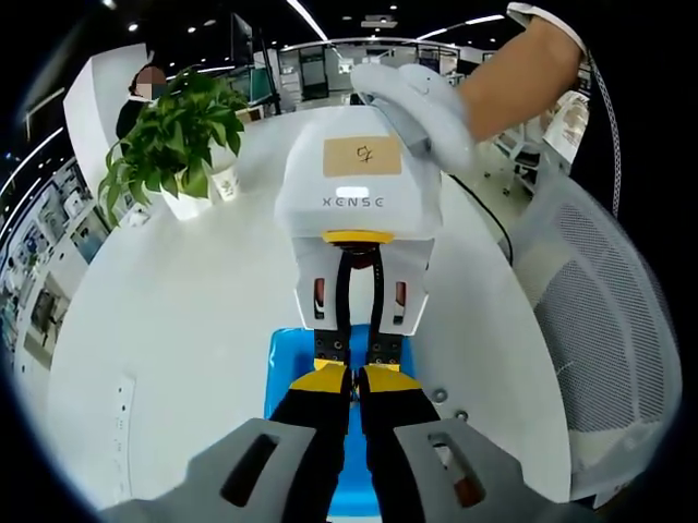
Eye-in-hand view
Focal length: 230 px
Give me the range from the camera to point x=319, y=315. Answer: 14.5 cm
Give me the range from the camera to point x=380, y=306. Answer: 14.0 cm
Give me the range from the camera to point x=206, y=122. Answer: 31.0 cm
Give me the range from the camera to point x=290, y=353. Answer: 21.1 cm
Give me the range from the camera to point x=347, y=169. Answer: 6.9 cm
